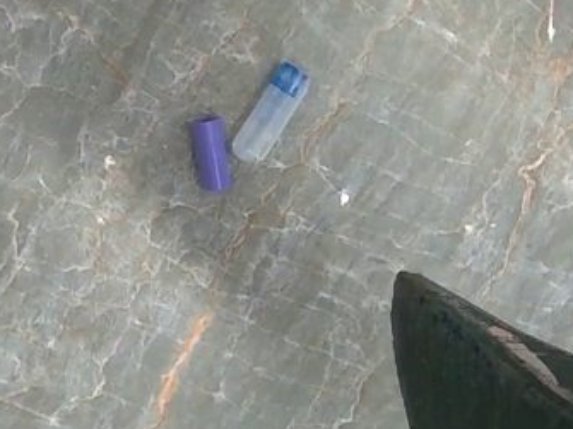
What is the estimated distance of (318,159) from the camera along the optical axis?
12.79 inches

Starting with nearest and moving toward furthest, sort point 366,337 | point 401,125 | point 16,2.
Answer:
1. point 16,2
2. point 401,125
3. point 366,337

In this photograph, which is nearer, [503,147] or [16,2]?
[16,2]

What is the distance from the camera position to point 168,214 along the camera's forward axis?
32.0cm

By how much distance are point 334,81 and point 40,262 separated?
150mm

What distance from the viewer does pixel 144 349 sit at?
1.097 ft

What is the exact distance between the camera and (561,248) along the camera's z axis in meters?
0.354

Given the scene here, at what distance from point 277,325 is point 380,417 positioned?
6.9cm

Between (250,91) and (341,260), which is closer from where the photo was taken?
(250,91)

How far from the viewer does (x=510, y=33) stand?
32.4 cm

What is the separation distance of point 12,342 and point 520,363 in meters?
0.273

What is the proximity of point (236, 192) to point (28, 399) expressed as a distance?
0.137m

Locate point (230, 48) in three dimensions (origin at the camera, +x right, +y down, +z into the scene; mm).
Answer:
(-24, -69, 306)

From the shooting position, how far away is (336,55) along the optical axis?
31.5cm

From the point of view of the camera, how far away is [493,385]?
104 millimetres

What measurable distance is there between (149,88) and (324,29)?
0.251ft

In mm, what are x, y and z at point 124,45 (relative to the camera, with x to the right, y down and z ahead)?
(-68, -70, 299)

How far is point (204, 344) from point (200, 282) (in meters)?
0.030

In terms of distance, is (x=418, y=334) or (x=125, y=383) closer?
(x=418, y=334)

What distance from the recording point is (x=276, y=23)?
1.007 ft

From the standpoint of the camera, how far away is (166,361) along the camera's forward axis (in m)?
0.338

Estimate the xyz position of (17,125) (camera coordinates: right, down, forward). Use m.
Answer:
(-0.114, -0.038, 0.300)

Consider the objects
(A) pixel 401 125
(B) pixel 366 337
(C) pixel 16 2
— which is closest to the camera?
(C) pixel 16 2
